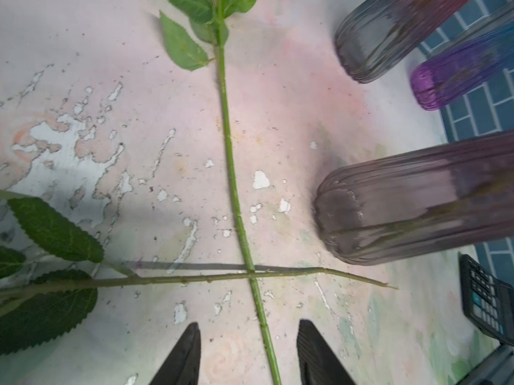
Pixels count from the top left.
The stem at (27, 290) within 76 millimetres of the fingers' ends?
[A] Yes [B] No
[B] No
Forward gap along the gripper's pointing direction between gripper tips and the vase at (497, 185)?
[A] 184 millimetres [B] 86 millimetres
[B] 86 millimetres
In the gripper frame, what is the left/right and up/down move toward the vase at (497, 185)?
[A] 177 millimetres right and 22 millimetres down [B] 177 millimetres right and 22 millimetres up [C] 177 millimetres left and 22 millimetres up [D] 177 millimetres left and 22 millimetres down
[B] 177 millimetres right and 22 millimetres up
